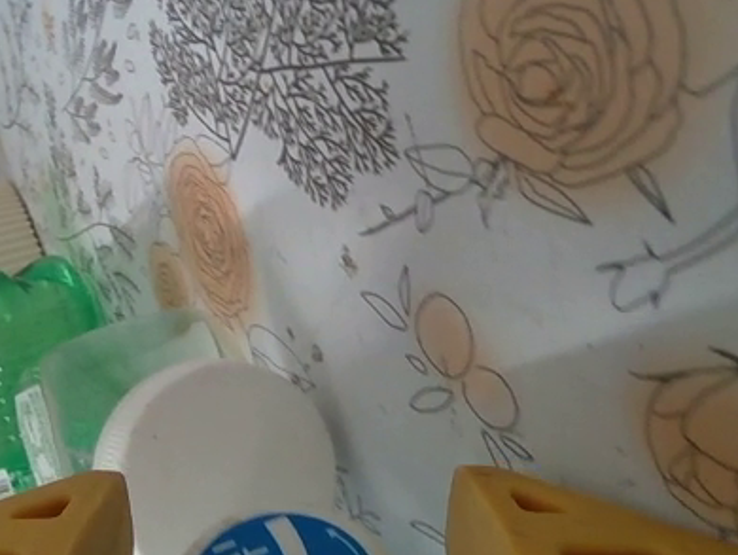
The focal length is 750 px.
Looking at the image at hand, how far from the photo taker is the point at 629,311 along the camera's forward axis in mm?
76

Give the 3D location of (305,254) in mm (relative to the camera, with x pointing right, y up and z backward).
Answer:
(-11, 4, -127)

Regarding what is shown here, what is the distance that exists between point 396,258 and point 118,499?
48mm

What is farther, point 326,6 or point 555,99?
point 326,6

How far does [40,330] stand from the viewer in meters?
0.257

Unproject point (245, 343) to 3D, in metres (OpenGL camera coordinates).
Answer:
(-0.028, -0.015, -0.165)

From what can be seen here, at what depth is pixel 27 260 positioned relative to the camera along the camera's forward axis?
34.4 centimetres

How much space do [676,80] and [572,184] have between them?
1.5 cm

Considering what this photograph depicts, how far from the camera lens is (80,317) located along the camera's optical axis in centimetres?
26.9

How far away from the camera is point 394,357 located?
115 mm

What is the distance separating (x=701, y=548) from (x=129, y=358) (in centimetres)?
13.0

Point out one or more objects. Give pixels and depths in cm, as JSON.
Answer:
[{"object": "white cap", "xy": [214, 446], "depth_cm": 12.3}]

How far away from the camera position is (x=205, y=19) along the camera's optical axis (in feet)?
0.429

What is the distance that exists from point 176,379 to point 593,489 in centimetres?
6.7

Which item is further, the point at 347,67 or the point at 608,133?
the point at 347,67

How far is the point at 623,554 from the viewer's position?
0.076 metres

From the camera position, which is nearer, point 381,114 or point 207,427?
point 381,114

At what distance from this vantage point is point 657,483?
3.18 inches
